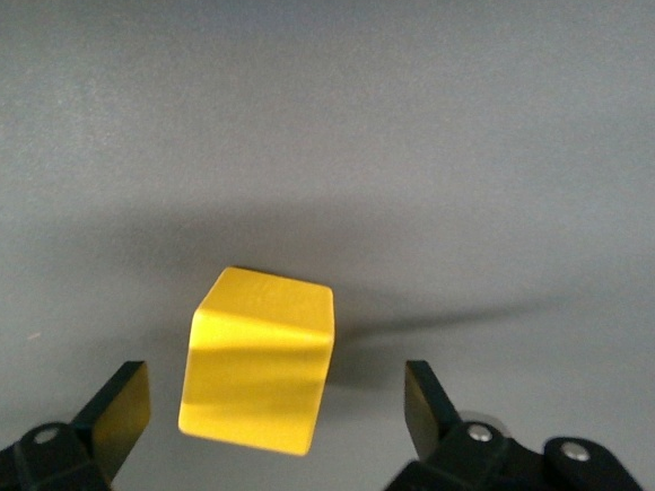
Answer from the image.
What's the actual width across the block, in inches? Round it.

2 inches

